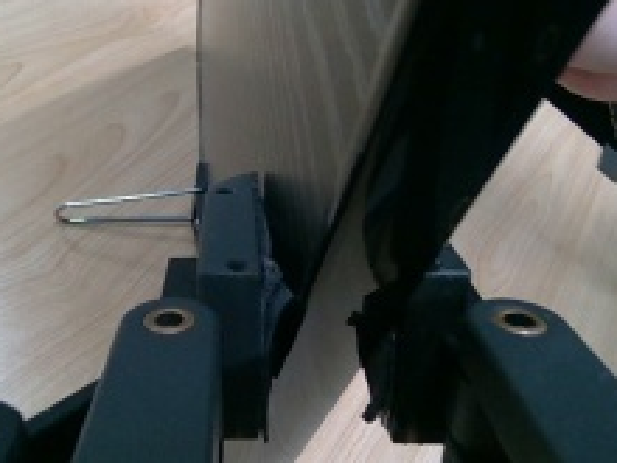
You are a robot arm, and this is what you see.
farthest of the spot at pixel x=7, y=439 and the spot at pixel x=380, y=458	spot at pixel x=380, y=458
farthest of the spot at pixel x=194, y=189 and the spot at pixel x=248, y=357	spot at pixel x=194, y=189
farthest of the spot at pixel x=110, y=422 and the spot at pixel x=68, y=116	spot at pixel x=68, y=116
depth at the spot at pixel x=523, y=405 (centimeters)	6.6
